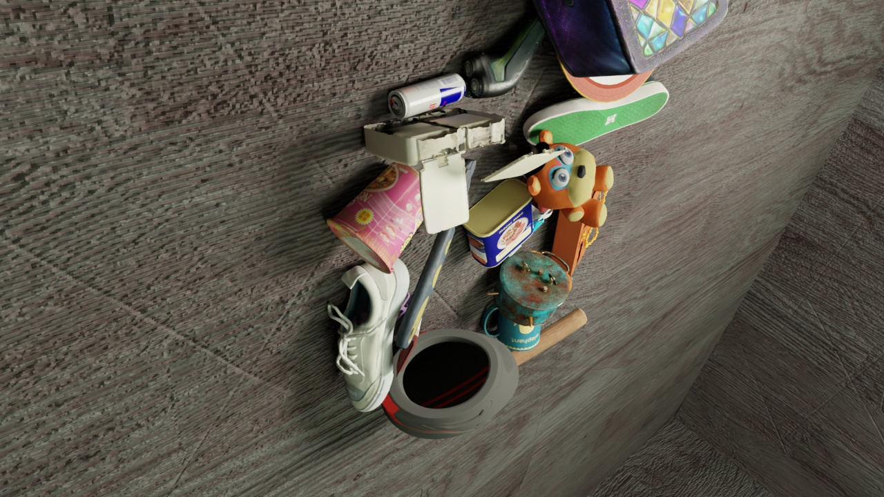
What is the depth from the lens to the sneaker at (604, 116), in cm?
94.7
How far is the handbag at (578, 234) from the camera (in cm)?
115.3
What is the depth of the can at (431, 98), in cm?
72.3
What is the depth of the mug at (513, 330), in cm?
117.5
